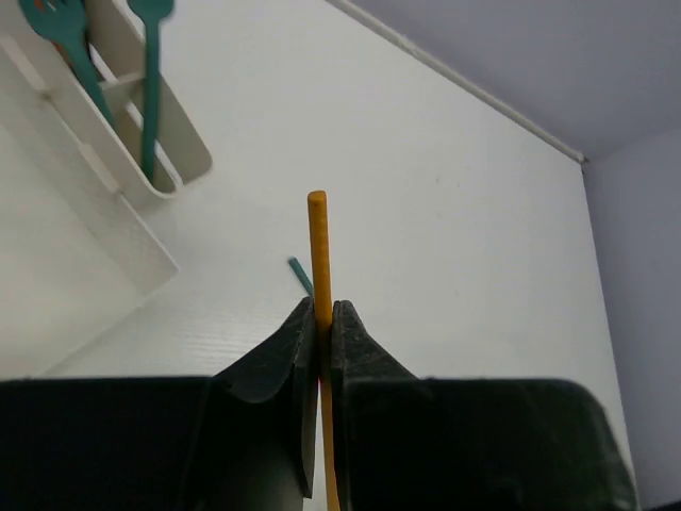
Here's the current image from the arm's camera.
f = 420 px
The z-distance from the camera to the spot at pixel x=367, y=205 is 0.48 m.
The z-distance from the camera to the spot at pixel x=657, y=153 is 0.82 m.
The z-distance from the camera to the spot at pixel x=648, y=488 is 0.72 m.
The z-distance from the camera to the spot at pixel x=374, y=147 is 0.51 m.
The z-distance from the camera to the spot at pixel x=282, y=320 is 0.38 m.
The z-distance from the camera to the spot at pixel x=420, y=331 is 0.48 m.
